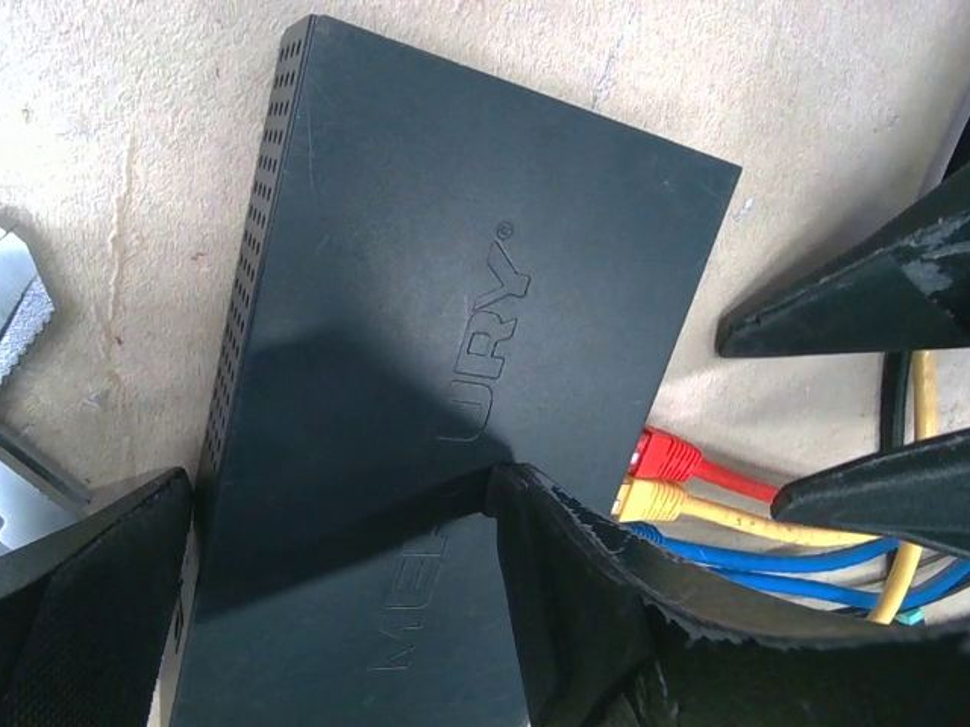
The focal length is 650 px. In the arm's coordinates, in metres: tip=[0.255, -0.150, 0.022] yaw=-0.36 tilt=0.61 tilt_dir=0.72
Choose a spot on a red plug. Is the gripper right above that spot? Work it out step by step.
Red plug: pixel (670, 461)
Where the gripper would land: (354, 476)
Error right in the picture ≈ 0.090 m
Error up in the picture ≈ -0.009 m, after correcting for the viewing angle (in raw pixels, the point is above the landing spot)
Picture right, in the arm's axes = (cos(yaw), sin(yaw)) = (cos(-0.36), sin(-0.36)) = (0.936, -0.352)
Picture up, in the arm's axes = (-sin(yaw), cos(yaw)) = (0.352, 0.936)
Move = error right · picture right + error up · picture up = 0.090 · (0.936, -0.352) + (-0.009) · (0.352, 0.936) = (0.081, -0.040) m
Target = tip + move = (0.255, -0.150) + (0.081, -0.040) = (0.336, -0.190) m
Length of the move = √(0.081² + (-0.040)²) = 0.090 m
Lined up (within 0.02 m)? 0.090 ≥ 0.02, so no
